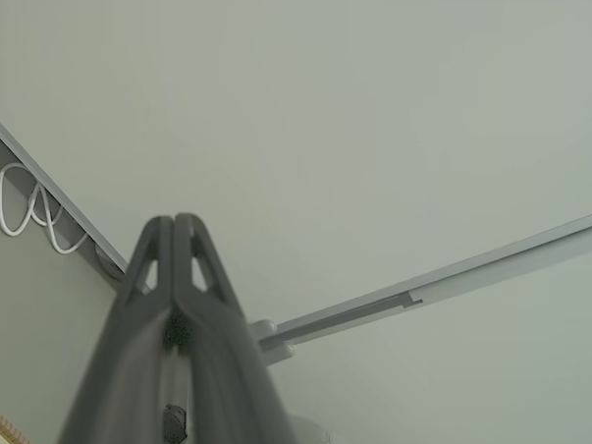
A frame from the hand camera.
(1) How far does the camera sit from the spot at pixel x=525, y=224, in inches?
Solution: 34.1 in
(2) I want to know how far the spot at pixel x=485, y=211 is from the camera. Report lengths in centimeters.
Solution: 84.4 cm
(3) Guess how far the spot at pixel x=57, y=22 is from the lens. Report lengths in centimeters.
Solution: 57.9 cm
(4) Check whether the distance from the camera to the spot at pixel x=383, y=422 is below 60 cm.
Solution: no
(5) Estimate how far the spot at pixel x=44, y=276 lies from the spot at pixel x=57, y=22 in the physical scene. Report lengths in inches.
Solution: 15.9 in
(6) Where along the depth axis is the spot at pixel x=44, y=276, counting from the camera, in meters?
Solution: 0.731 m
